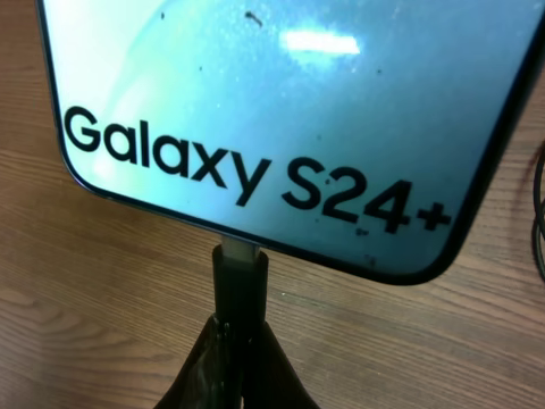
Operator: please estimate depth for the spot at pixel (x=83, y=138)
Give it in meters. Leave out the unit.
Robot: 0.065
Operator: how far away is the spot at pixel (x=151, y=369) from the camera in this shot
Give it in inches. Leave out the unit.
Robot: 14.0
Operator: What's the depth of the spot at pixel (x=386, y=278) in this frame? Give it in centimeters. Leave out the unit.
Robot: 6.3
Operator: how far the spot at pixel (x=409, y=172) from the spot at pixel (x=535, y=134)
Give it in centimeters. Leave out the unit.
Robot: 34.8
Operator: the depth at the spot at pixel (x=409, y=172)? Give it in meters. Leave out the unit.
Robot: 0.053
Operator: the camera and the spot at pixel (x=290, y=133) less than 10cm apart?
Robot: Yes
